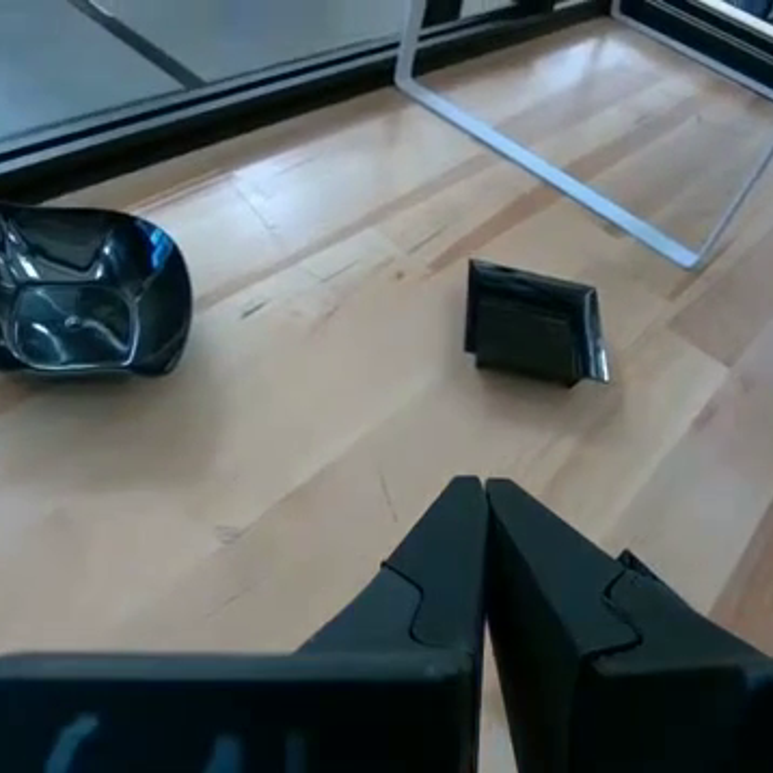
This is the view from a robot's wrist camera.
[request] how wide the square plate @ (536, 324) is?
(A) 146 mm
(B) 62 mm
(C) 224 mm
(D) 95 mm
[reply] B
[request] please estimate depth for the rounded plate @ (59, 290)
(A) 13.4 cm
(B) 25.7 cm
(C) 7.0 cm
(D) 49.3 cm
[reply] B
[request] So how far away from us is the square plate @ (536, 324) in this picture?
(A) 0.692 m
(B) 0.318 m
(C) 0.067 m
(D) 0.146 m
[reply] B
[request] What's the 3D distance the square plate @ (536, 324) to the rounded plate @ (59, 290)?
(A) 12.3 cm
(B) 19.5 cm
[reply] B
